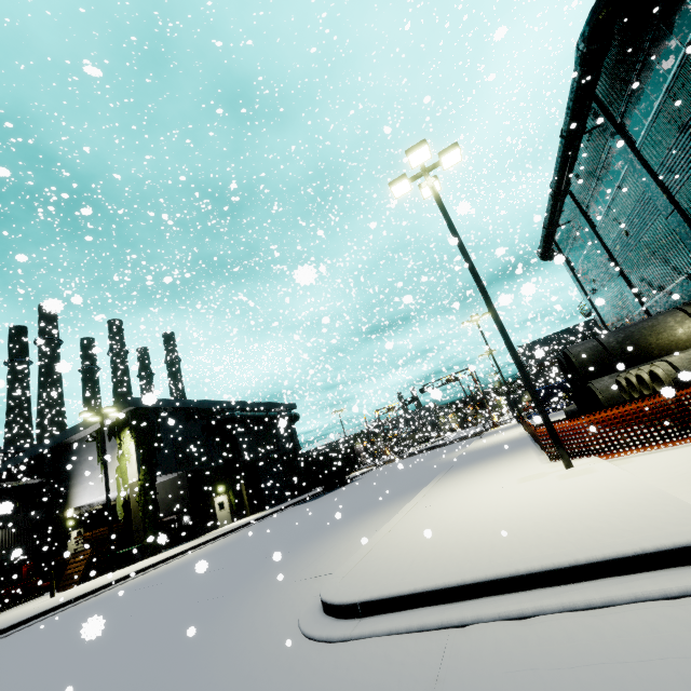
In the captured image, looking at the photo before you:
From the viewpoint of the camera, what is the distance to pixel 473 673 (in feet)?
9.95

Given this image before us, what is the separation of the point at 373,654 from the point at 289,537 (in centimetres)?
1128

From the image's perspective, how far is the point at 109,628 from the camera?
8.78 metres

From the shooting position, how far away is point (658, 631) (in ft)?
9.24

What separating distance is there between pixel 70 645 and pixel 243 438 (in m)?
26.8

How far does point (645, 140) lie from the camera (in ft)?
49.6

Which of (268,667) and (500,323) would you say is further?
(500,323)

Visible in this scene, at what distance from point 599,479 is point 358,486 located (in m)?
23.5

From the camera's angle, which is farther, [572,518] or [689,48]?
[689,48]

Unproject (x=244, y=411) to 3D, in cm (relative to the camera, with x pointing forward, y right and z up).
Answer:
(3672, -1073, -706)

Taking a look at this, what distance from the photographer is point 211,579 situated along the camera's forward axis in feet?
35.3

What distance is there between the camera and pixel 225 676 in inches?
175

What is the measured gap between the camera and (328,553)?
913 cm

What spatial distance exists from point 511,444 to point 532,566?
54.8 feet

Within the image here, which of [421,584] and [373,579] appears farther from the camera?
[373,579]

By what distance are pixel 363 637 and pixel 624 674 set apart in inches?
108

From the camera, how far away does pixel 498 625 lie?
3.59m

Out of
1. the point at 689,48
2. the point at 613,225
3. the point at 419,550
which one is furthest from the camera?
the point at 613,225

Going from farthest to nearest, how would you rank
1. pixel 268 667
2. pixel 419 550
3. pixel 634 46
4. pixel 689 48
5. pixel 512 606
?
1. pixel 634 46
2. pixel 689 48
3. pixel 419 550
4. pixel 268 667
5. pixel 512 606

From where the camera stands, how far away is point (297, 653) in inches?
174

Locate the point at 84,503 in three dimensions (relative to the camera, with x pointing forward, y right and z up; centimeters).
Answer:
(2683, -2025, -1228)

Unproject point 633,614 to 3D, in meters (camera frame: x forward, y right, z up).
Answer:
(3.10, 2.58, -2.42)

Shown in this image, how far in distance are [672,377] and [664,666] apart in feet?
29.3
